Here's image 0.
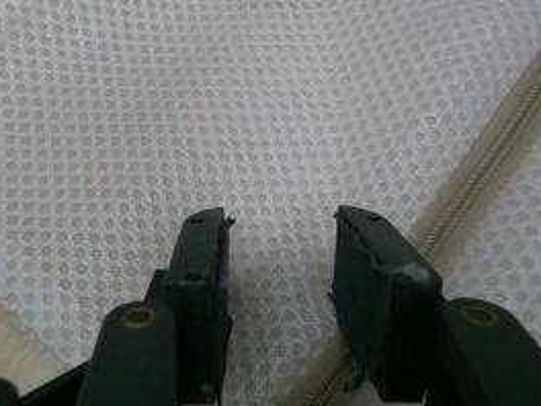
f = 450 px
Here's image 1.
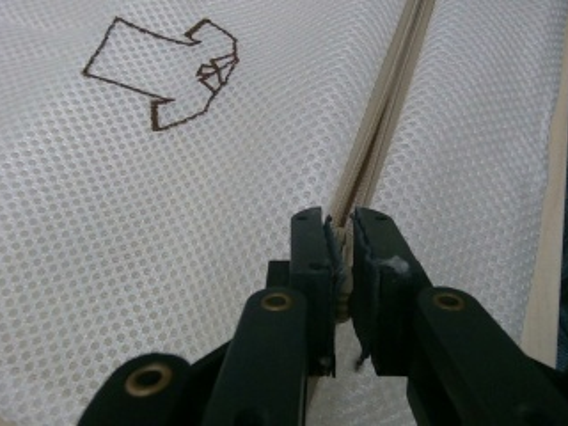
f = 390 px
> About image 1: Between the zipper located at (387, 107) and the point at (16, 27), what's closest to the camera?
zipper located at (387, 107)
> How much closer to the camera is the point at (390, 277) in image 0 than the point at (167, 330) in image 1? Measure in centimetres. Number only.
5.6
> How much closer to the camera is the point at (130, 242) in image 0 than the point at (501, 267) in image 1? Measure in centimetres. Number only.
2.4
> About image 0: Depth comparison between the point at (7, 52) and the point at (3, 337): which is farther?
point at (7, 52)
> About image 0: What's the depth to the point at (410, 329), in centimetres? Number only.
7.4
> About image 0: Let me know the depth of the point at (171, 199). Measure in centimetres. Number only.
12.2
